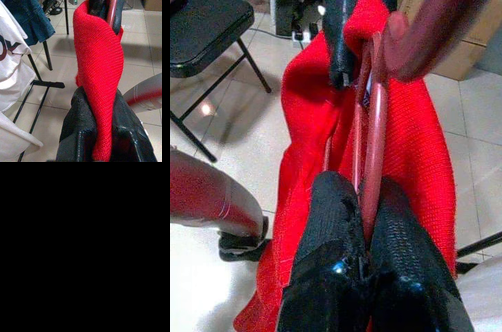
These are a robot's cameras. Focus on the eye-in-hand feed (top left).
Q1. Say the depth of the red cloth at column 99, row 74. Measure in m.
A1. 0.063

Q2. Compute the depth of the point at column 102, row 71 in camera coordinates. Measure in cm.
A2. 6.3

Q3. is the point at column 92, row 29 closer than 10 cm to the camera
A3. yes

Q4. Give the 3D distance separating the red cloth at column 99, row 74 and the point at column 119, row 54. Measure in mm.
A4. 15

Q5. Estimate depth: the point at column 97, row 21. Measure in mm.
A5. 69

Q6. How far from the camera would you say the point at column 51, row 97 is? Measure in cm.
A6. 103.5

